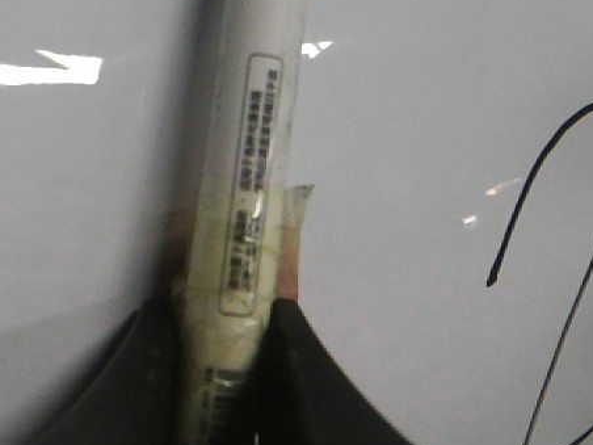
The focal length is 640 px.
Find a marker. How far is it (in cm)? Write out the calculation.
Location: (224, 298)
Edges: (199, 188), (282, 202)
Size in the image = sqrt((282 - 199)^2 + (202 - 188)^2) = 84 px
Physical size: about 1.3 cm
Distance = focal length * physical size / size in the image = 640 * 1.3 / 84 = 9.9 cm
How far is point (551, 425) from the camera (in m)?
0.20
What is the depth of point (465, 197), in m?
0.17
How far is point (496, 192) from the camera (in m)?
0.17
